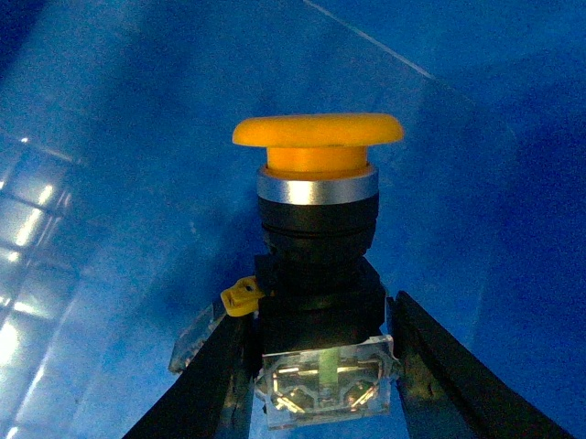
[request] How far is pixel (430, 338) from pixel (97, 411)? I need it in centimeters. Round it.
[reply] 16
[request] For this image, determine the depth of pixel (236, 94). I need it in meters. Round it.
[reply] 0.20
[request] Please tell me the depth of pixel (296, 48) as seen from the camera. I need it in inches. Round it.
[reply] 8
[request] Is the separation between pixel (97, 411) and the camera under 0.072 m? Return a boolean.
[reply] False
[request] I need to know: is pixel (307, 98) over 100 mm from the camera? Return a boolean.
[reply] True
